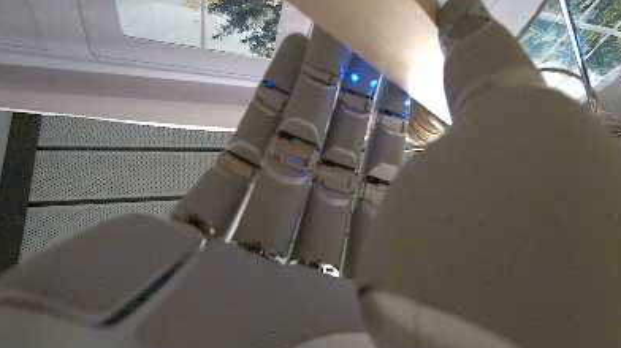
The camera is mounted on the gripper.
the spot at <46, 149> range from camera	138 cm
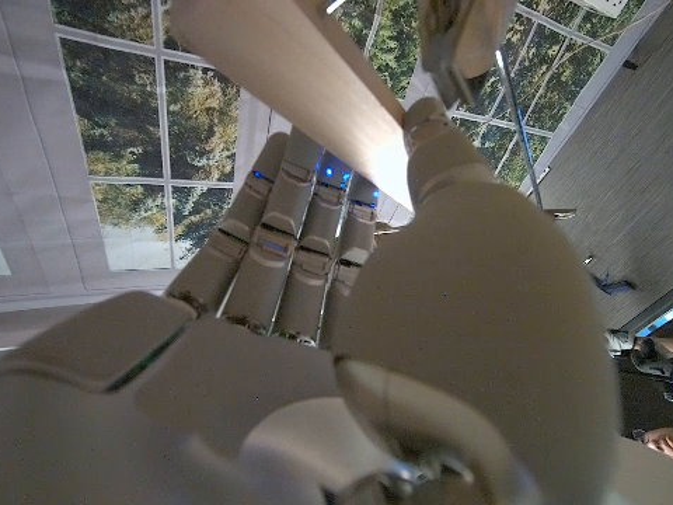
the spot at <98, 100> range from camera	46 cm
